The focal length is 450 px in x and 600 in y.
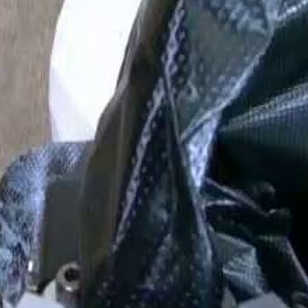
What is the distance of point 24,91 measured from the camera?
1.350ft

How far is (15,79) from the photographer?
407mm

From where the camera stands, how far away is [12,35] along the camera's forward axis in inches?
16.07

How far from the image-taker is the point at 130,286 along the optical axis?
8.5 cm

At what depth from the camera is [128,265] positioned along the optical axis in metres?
0.085

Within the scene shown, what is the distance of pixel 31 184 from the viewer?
0.417 ft

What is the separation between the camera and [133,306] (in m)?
0.086

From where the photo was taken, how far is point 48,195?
0.398ft
